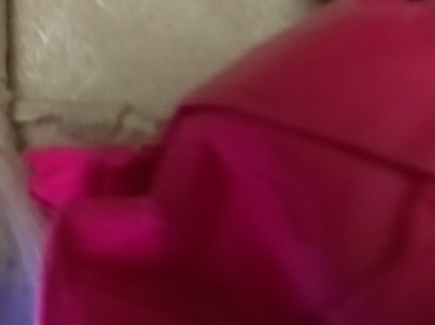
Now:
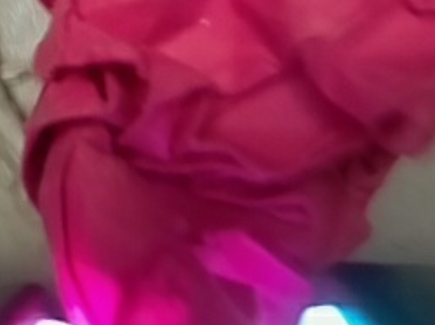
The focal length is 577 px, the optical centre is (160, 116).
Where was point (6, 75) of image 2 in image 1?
[21, 117]
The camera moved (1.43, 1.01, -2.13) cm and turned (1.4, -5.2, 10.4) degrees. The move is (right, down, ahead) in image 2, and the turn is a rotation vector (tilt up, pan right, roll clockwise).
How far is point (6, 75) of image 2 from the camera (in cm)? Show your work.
In image 1: (21, 117)
Lens distortion: small
Without the rotation = (21, 117) rotated by (-1.4, 5.2, -10.4) degrees = (79, 151)
Disparity in y = 151 − 75 = 76 px
Pixels from centre = 151 − 116 = 35 px
Depth = (focal length × move down − pixels from centre × move ahead) ÷ disparity = (577 × 1.01 − 35 × (-2.13)) ÷ 76 = (582.77 − (-74.55)) ÷ 76 = 657.32 ÷ 76 = 8.6 cm
